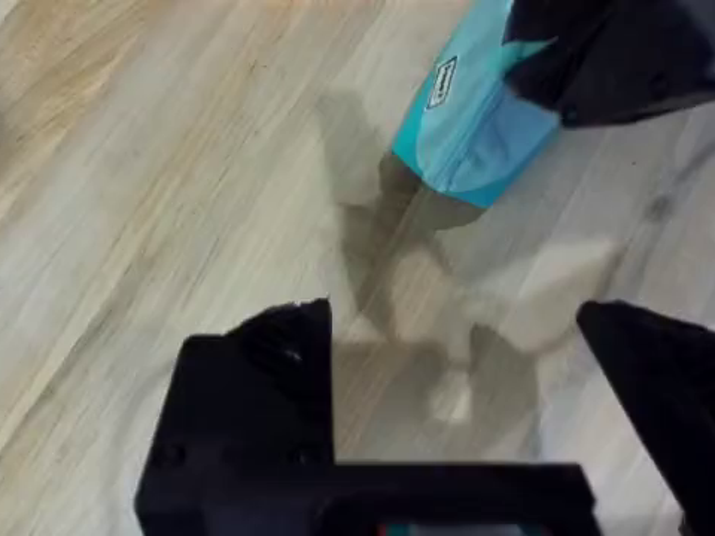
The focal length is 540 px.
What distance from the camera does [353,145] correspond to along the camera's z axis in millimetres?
375

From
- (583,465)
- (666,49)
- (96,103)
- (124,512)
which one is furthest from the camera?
(96,103)

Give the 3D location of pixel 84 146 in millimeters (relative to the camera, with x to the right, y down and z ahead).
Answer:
(-187, -83, 364)

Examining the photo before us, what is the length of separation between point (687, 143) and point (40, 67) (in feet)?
1.495

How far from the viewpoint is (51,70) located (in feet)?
1.227

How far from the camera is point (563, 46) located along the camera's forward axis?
218 mm

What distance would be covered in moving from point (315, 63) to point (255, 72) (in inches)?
1.68

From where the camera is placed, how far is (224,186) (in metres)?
0.364

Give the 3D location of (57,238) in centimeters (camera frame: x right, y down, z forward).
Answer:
(-19.9, -1.9, 35.1)

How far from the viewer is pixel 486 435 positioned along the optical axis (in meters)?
0.341

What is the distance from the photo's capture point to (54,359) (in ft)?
1.101

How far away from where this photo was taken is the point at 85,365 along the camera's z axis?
1.102ft

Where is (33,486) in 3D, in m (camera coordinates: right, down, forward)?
(-0.197, 0.133, 0.320)

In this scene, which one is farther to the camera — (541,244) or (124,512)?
(541,244)

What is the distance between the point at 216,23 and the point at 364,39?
0.107m

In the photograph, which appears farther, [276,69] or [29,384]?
[276,69]

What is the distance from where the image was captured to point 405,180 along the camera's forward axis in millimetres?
372

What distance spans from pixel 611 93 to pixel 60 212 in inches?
12.98

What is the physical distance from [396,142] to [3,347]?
0.287 m

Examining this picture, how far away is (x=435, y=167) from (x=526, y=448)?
0.183 metres

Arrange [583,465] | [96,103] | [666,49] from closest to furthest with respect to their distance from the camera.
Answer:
[666,49] → [583,465] → [96,103]

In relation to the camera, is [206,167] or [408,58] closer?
[206,167]

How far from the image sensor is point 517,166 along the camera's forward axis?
343 mm
